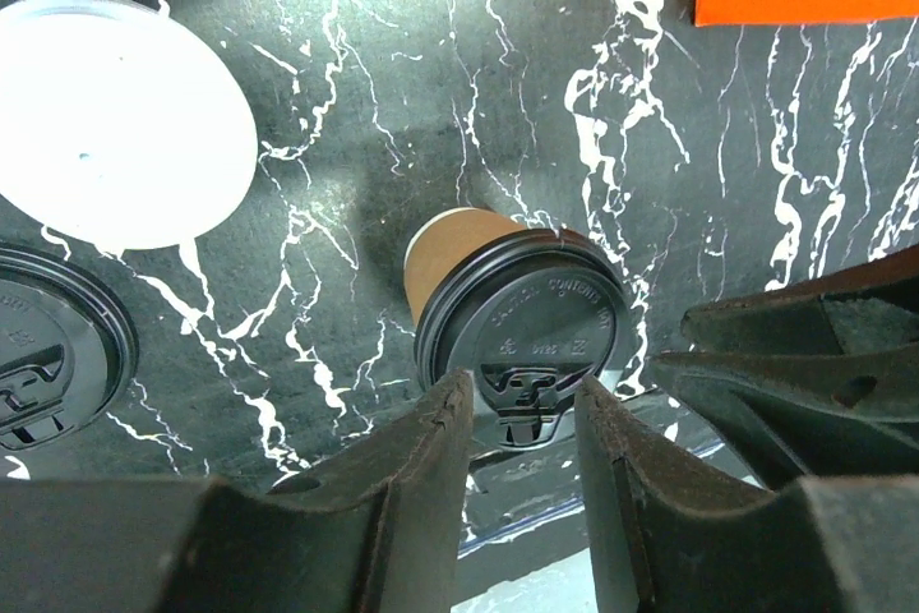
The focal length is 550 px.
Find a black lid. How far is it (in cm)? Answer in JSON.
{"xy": [68, 345], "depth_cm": 21.8}
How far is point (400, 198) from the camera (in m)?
0.26
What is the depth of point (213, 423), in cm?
27.2
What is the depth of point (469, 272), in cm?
18.9
